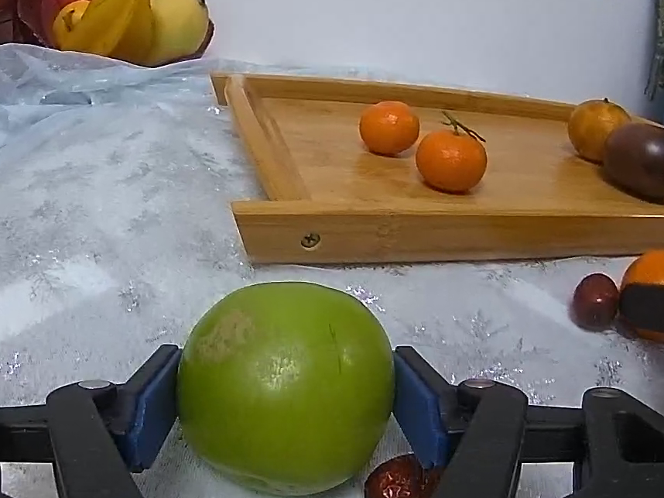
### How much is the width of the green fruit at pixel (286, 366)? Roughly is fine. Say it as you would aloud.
Five centimetres

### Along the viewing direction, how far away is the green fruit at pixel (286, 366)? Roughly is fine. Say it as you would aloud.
Twelve centimetres

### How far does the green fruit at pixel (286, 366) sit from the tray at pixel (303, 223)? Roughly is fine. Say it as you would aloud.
Twelve centimetres

